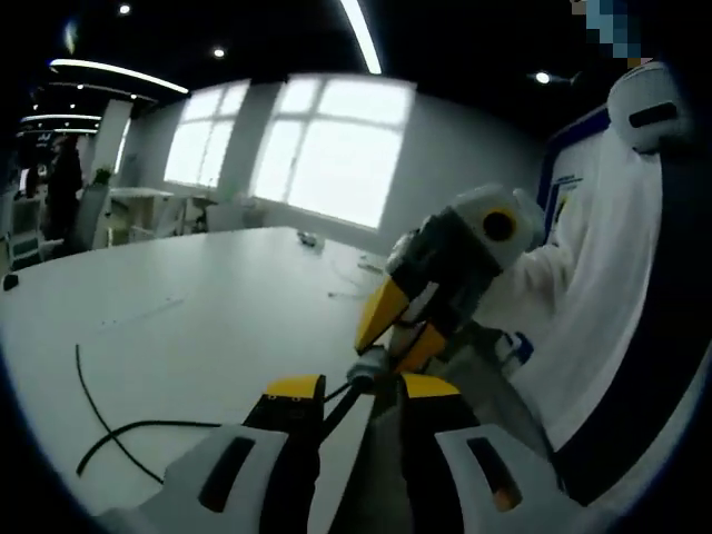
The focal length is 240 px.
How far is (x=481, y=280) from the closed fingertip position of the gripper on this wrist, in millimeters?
131

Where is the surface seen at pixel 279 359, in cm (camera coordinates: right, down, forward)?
(-17.5, 20.1, 47.2)

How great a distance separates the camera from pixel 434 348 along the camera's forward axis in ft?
0.479

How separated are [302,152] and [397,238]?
58.30 inches

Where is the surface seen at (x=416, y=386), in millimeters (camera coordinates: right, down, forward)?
(25, 51, 91)

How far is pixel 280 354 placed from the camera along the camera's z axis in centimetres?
49.2

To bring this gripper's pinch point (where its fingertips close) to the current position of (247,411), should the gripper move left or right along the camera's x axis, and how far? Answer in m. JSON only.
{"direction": "left", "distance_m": 0.192}

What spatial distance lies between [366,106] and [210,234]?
209.1cm

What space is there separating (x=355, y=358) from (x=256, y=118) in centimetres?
316.8

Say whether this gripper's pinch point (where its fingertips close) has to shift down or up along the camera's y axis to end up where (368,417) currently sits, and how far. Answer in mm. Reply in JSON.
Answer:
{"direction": "down", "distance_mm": 222}

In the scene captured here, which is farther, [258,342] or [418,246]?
[258,342]

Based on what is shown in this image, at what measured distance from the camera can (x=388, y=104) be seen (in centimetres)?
211.1

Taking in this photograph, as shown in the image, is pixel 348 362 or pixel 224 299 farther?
pixel 224 299

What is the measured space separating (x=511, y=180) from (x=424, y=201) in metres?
1.000

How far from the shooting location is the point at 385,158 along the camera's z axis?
7.461 feet

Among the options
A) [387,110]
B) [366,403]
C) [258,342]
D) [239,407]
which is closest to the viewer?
[239,407]

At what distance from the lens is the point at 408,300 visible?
0.154m

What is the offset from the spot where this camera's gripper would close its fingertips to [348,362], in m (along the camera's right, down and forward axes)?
(-0.029, 0.168, 0.425)

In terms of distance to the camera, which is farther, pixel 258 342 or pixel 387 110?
pixel 387 110

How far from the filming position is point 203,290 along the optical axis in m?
0.625

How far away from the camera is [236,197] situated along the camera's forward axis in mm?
2695

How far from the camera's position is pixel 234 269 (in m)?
0.860

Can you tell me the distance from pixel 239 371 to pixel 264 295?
37.6 cm

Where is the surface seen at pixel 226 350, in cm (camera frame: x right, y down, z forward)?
(-28.9, 17.9, 43.2)

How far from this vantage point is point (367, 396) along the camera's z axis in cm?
43.9

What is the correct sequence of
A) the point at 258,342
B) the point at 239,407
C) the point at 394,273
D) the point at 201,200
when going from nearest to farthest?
the point at 394,273 < the point at 239,407 < the point at 258,342 < the point at 201,200

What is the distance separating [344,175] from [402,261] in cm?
247.2
